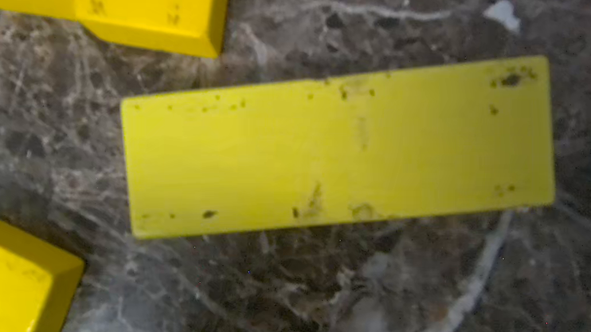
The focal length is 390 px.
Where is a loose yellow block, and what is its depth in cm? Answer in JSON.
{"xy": [337, 146], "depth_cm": 8.1}
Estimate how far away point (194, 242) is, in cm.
9.7
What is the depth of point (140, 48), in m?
0.095
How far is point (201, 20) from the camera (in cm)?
8.0
